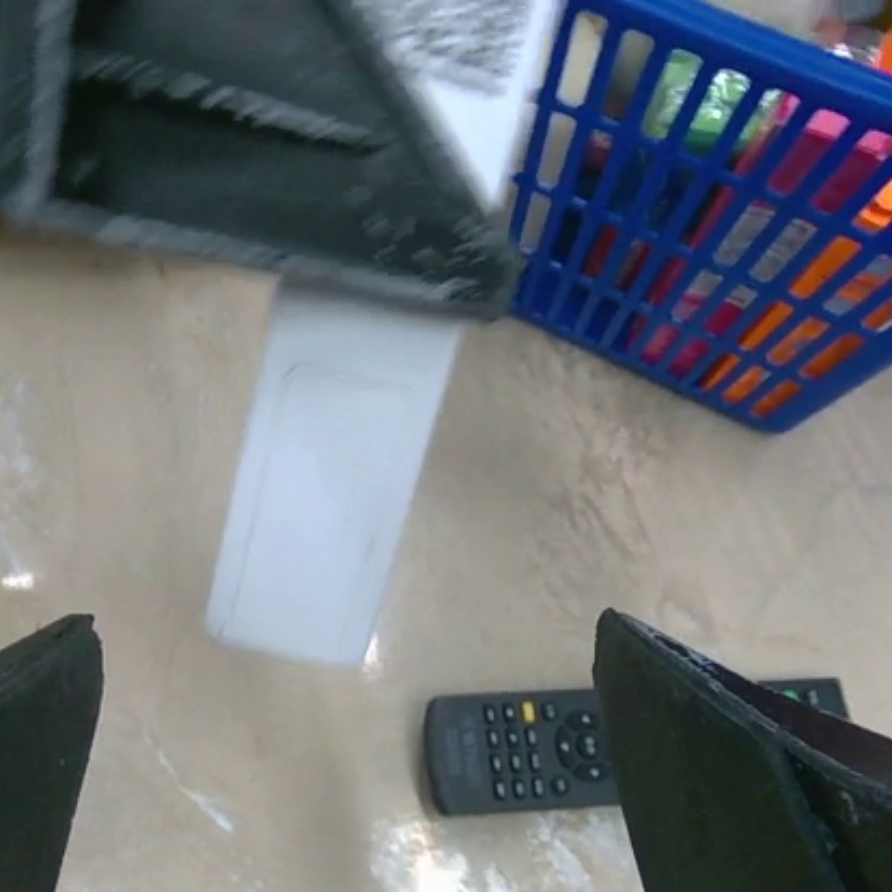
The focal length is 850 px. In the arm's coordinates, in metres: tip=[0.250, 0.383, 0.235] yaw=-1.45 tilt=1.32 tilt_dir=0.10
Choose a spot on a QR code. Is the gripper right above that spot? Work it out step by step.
QR code: pixel (462, 42)
Spot straight below the gripper: (311, 800)
Error right in the picture ~ 0.015 m
Error up in the picture ~ 0.084 m
Picture right, in the arm's axes = (cos(yaw), sin(yaw)) = (cos(-1.45), sin(-1.45)) = (0.121, -0.993)
Picture up, in the arm's axes = (-sin(yaw), cos(yaw)) = (0.993, 0.121)
Move = error right * picture right + error up * picture up = 0.015 * (0.121, -0.993) + 0.084 * (0.993, 0.121) = (0.085, -0.005) m
New position = tip + move = (0.250, 0.383) + (0.085, -0.005) = (0.335, 0.378) m
Length of the move = sqrt(0.085**2 + (-0.005)**2) = 0.085 m
Lined up (within 0.02 m)? 0.085 >= 0.02, so no
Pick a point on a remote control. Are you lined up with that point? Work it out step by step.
Remote control: pixel (505, 753)
Spot straight below the gripper: (311, 800)
Error right in the picture ~ 0.075 m
Error up in the picture ~ 0.015 m
Picture right, in the arm's axes = (cos(yaw), sin(yaw)) = (cos(-1.45), sin(-1.45)) = (0.121, -0.993)
Picture up, in the arm's axes = (-sin(yaw), cos(yaw)) = (0.993, 0.121)
Move = error right * picture right + error up * picture up = 0.075 * (0.121, -0.993) + 0.015 * (0.993, 0.121) = (0.024, -0.073) m
New position = tip + move = (0.250, 0.383) + (0.024, -0.073) = (0.274, 0.310) m
Length of the move = sqrt(0.024**2 + (-0.073)**2) = 0.077 m
Lined up (within 0.02 m)? 0.077 >= 0.02, so no
